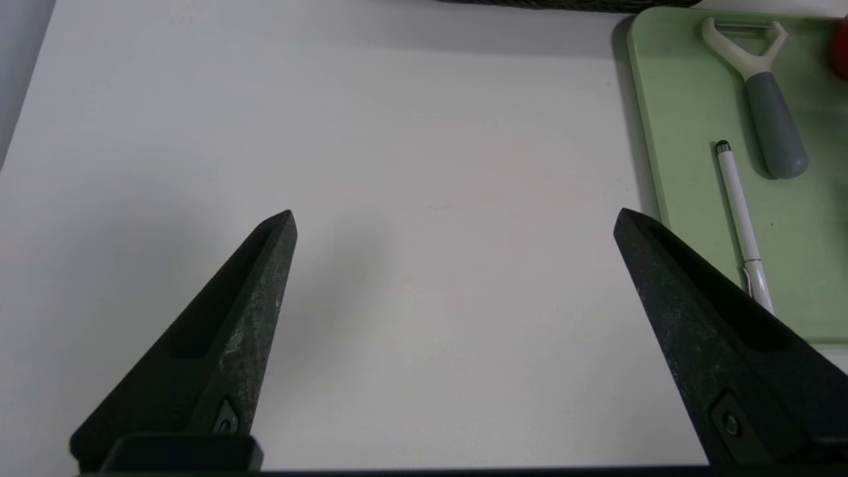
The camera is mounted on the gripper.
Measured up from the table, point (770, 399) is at 8 inches.
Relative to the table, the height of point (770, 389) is 8 inches.
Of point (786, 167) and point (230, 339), point (786, 167) is lower.
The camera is 10 inches above the table.
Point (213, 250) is 0 inches above the table.
